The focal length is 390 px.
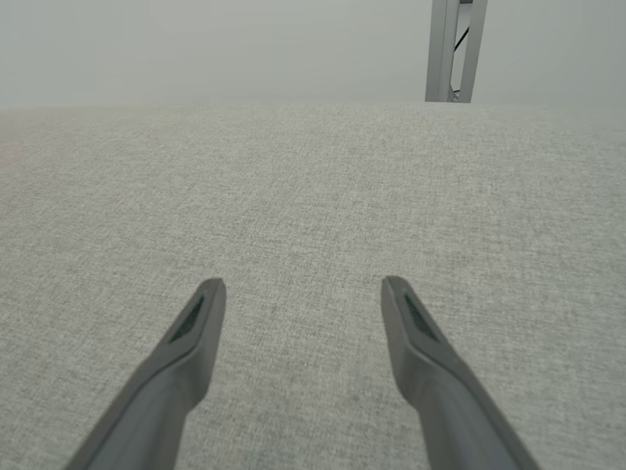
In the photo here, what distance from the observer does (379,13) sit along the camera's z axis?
0.544 metres

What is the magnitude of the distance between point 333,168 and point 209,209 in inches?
2.93

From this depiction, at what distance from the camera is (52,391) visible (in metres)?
0.125

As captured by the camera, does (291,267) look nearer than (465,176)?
Yes

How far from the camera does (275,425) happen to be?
11.0 centimetres

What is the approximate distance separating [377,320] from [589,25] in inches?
21.96

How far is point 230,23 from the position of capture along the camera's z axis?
0.603 meters

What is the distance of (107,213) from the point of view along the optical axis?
0.209m

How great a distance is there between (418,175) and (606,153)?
10.7cm

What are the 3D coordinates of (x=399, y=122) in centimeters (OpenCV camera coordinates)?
(6.1, -8.0, 28.2)

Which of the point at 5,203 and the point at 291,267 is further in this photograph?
the point at 5,203

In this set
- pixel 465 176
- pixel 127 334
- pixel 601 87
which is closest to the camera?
pixel 127 334

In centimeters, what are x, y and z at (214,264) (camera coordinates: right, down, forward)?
(-4.3, 1.3, 16.6)

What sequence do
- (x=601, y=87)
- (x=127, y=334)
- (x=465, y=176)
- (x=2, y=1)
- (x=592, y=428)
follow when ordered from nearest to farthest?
(x=592, y=428), (x=127, y=334), (x=465, y=176), (x=601, y=87), (x=2, y=1)

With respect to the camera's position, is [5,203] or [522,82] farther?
[522,82]

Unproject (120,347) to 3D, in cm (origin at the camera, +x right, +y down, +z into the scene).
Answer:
(-7.1, 4.1, 13.7)

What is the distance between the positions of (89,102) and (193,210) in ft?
2.411

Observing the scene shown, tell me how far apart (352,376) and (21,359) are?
0.123 metres

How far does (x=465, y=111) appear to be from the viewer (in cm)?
29.4

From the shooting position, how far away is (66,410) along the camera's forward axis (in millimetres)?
120

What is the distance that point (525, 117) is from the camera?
275 millimetres

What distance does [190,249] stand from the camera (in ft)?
0.577

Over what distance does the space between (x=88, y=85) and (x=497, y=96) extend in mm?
732
